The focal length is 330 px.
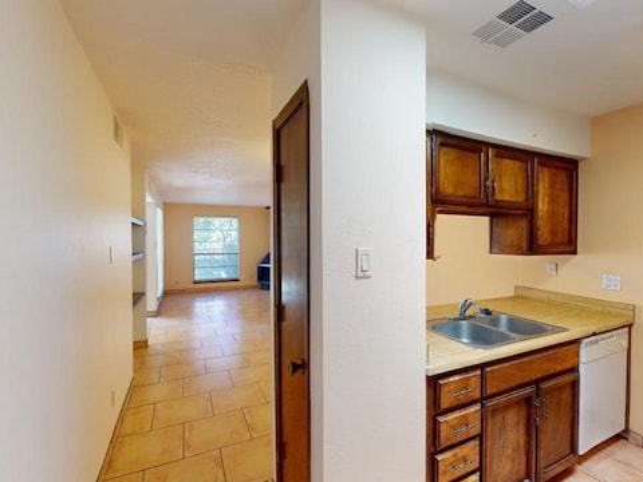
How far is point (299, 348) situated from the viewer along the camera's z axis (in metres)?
1.52

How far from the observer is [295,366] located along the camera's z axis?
150 centimetres

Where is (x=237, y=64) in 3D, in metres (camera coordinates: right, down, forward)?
(-0.47, -1.01, 1.93)

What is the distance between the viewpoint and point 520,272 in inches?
117

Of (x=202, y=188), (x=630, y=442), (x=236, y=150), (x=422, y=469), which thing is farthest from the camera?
(x=202, y=188)

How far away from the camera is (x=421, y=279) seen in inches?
56.7

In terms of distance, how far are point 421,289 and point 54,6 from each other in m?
1.93

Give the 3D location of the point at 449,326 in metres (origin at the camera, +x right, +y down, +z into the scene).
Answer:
(0.92, 0.60, 2.29)

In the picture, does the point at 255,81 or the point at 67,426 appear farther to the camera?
the point at 255,81

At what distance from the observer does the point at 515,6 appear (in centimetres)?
134

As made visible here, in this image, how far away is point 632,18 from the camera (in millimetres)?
1380

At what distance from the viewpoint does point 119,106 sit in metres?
2.55

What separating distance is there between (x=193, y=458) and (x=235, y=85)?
254cm

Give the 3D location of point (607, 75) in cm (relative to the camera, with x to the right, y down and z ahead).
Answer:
(171, -99, 187)

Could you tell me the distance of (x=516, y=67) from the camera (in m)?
1.80

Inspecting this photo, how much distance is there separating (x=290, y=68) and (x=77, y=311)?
157 cm

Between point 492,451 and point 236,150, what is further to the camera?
point 236,150

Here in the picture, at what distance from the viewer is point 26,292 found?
1172 millimetres

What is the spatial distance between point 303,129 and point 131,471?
2.41 meters

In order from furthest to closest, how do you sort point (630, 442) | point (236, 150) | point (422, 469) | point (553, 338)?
1. point (236, 150)
2. point (630, 442)
3. point (553, 338)
4. point (422, 469)

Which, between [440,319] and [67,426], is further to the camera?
[440,319]

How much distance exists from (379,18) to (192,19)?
2.76ft

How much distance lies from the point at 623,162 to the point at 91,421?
12.8ft
